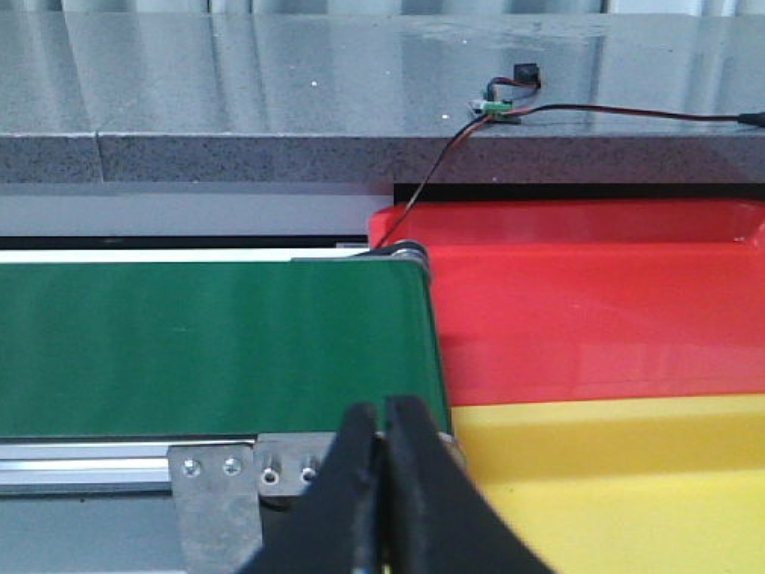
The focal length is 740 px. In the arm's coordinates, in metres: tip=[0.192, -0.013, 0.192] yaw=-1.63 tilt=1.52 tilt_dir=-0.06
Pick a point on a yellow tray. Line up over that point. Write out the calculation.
Yellow tray: at (703, 514)
Where the gripper would land: below the image
Error right in the image ≈ 0.140 m
Error up in the image ≈ 0.174 m
Image right, in the arm's axes = (cos(yaw), sin(yaw)) = (cos(-1.63), sin(-1.63)) = (-0.059, -0.998)
Image up, in the arm's axes = (-sin(yaw), cos(yaw)) = (0.998, -0.059)
Move = error right · image right + error up · image up = 0.140 · (-0.059, -0.998) + 0.174 · (0.998, -0.059) = (0.165, -0.150) m
Target = tip + move = (0.192, -0.013) + (0.165, -0.150) = (0.357, -0.163) m
Distance to move = √(0.165² + (-0.150)²) = 0.223 m
Lined up already (within 0.02 m)? 0.223 ≥ 0.02, so no
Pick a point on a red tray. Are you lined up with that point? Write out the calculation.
Red tray: at (565, 302)
Where the gripper would land: below the image
Error right in the image ≈ 0.121 m
Error up in the image ≈ 0.370 m
Image right, in the arm's axes = (cos(yaw), sin(yaw)) = (cos(-1.63), sin(-1.63)) = (-0.059, -0.998)
Image up, in the arm's axes = (-sin(yaw), cos(yaw)) = (0.998, -0.059)
Move = error right · image right + error up · image up = 0.121 · (-0.059, -0.998) + 0.370 · (0.998, -0.059) = (0.362, -0.143) m
Target = tip + move = (0.192, -0.013) + (0.362, -0.143) = (0.554, -0.156) m
Distance to move = √(0.362² + (-0.143)²) = 0.389 m
Lined up (within 0.02 m)? 0.389 ≥ 0.02, so no
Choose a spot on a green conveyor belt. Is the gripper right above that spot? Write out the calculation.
Green conveyor belt: at (29, 349)
Where the gripper would land: below the image
Error right in the image ≈ -0.165 m
Error up in the image ≈ 0.202 m
Image right, in the arm's axes = (cos(yaw), sin(yaw)) = (cos(-1.63), sin(-1.63)) = (-0.059, -0.998)
Image up, in the arm's axes = (-sin(yaw), cos(yaw)) = (0.998, -0.059)
Move = error right · image right + error up · image up = -0.165 · (-0.059, -0.998) + 0.202 · (0.998, -0.059) = (0.211, 0.153) m
Target = tip + move = (0.192, -0.013) + (0.211, 0.153) = (0.403, 0.140) m
Distance to move = √(0.211² + 0.153²) = 0.261 m
Lined up (within 0.02 m)? 0.261 ≥ 0.02, so no
